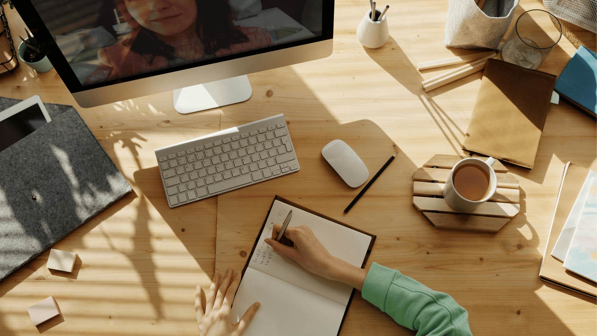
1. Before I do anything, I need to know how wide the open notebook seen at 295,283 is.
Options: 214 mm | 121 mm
214 mm
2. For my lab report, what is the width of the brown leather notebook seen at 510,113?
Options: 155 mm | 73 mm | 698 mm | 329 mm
155 mm
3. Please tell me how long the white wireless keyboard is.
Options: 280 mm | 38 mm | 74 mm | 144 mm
280 mm
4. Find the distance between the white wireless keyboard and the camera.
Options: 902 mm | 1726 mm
902 mm
